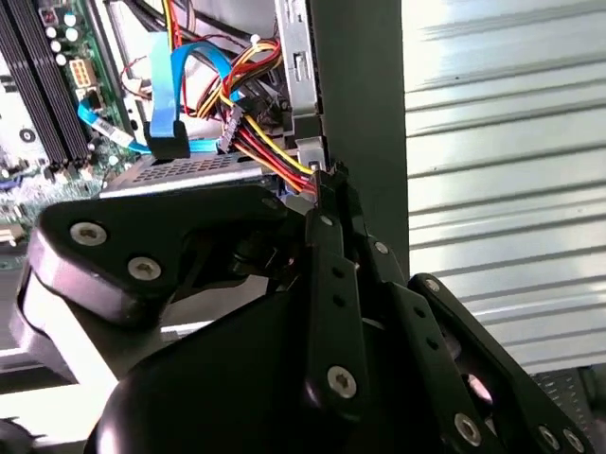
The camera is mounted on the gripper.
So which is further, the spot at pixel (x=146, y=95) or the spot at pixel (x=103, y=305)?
The spot at pixel (x=146, y=95).
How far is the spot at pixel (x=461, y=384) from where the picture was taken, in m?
0.077 metres.
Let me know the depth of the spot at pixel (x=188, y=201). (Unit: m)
0.094 metres.
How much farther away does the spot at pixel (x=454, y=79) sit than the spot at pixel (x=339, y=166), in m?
0.158 metres.
